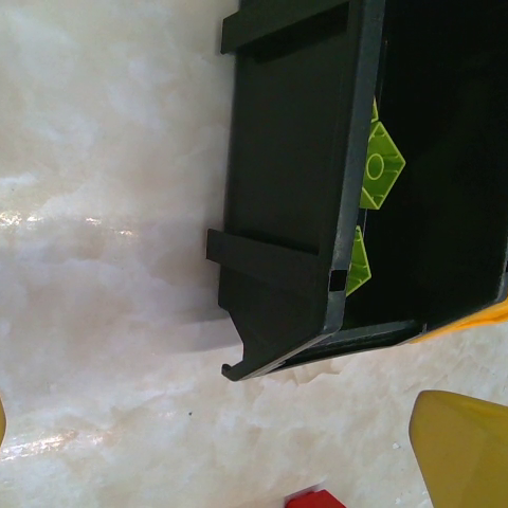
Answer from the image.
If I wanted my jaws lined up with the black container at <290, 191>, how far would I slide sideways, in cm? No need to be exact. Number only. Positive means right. 3
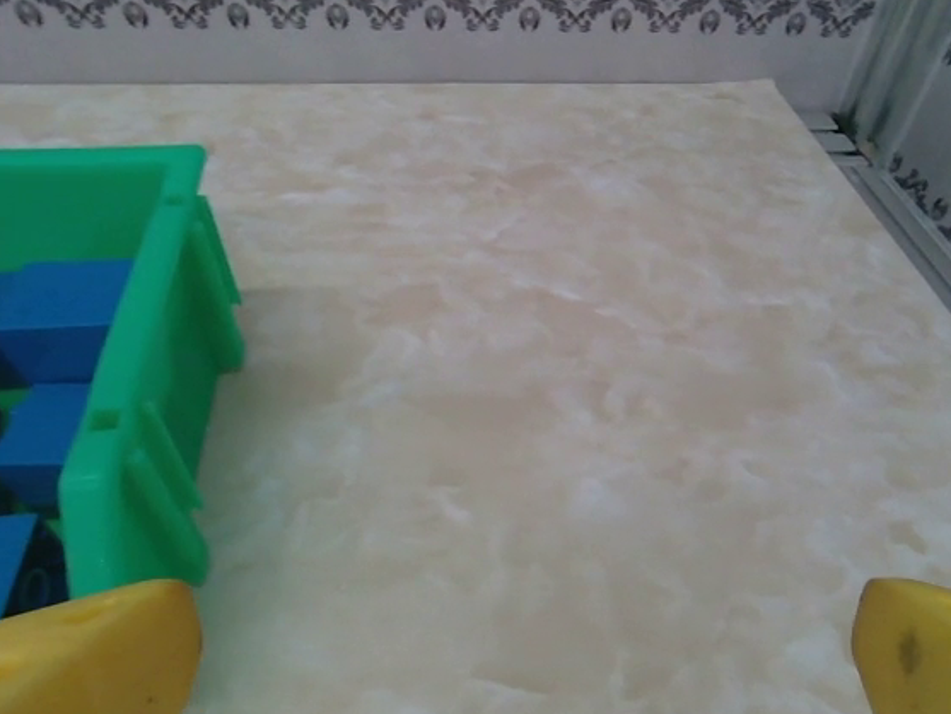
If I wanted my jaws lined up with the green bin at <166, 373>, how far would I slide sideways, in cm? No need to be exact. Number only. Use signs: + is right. -11
